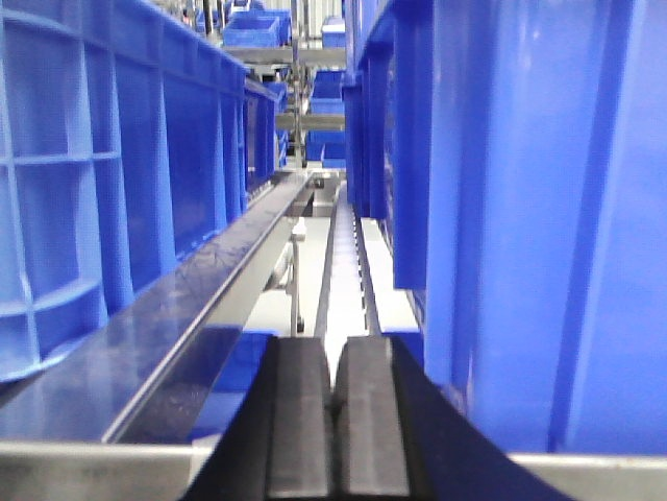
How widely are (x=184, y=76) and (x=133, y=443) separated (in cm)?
25.0

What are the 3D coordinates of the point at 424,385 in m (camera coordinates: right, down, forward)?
(0.016, 0.026, 0.089)

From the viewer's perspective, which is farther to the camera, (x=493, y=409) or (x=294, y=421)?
(x=493, y=409)

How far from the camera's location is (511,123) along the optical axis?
15.3cm

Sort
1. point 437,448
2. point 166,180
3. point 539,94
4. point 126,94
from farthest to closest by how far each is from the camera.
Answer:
1. point 166,180
2. point 126,94
3. point 539,94
4. point 437,448

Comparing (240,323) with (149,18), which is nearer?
(149,18)

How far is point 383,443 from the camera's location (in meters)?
0.077

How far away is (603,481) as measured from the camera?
17.4 centimetres

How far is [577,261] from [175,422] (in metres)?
0.168

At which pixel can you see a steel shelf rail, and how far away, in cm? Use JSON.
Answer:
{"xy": [198, 325], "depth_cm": 26.5}

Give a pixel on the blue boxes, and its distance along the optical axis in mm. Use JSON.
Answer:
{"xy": [104, 157], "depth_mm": 231}

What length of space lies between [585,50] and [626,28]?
11 mm

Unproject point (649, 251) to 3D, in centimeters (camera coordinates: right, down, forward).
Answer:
(9.8, 0.6, 16.0)

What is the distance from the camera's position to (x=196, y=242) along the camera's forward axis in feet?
1.440

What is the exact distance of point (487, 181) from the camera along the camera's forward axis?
6.34 inches

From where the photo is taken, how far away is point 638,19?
13.7 cm

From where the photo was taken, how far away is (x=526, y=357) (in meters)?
0.174

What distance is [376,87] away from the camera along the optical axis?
480 mm

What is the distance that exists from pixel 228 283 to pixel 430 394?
266 millimetres
